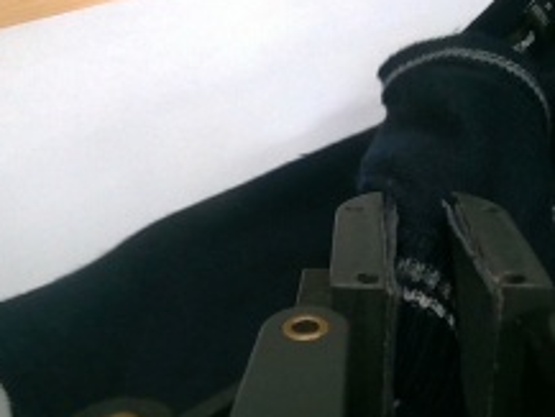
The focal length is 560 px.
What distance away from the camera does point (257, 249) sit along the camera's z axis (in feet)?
0.748

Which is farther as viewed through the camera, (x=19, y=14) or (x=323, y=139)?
(x=19, y=14)

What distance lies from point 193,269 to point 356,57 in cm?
18.0

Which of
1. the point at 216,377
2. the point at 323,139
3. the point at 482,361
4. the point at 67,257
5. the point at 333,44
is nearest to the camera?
the point at 482,361

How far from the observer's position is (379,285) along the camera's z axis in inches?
3.04

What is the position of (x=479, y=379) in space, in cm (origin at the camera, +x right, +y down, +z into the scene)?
(3.0, 2.5, 7.8)

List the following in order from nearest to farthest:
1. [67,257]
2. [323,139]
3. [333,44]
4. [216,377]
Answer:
[216,377] → [67,257] → [323,139] → [333,44]

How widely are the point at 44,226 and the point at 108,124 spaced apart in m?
0.067

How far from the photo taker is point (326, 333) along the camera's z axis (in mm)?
69

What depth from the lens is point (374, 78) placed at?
320 mm

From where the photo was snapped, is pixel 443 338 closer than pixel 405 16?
Yes

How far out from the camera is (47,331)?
198 millimetres

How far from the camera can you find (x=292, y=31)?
0.350 m

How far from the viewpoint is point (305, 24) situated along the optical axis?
1.169ft

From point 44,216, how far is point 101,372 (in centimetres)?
8.9

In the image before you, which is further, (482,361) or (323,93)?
(323,93)

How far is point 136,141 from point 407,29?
18.9cm

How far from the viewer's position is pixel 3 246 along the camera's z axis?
0.798 feet

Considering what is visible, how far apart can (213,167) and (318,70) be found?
0.097m

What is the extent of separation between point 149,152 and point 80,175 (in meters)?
0.032

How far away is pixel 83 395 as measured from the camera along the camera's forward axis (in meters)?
0.188

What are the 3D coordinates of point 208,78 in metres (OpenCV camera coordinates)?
(-0.037, -0.073, 0.318)

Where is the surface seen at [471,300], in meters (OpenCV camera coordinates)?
(0.030, 0.014, 0.082)
